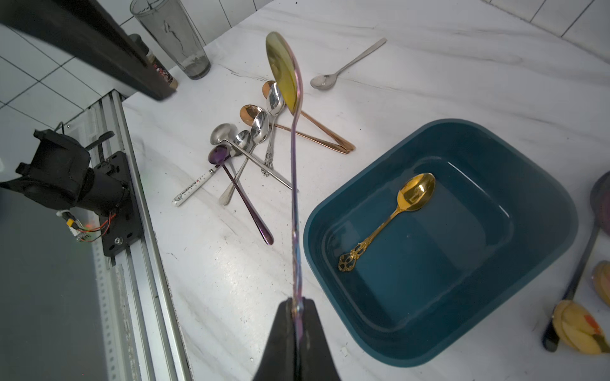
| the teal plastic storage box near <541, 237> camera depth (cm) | 21.0 |
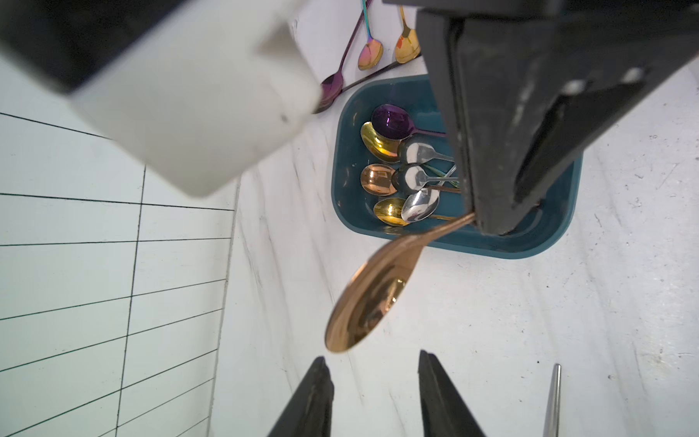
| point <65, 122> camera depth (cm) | 35.6 |
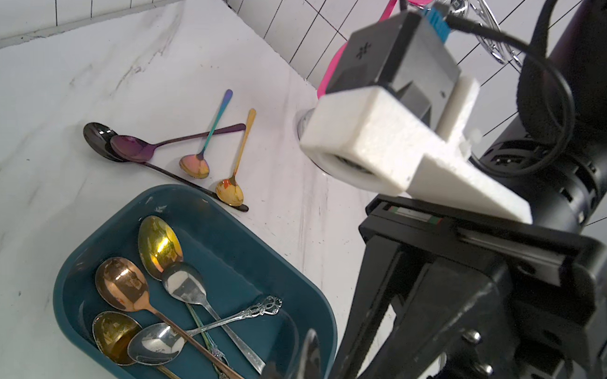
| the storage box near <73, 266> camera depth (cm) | 23.2 |
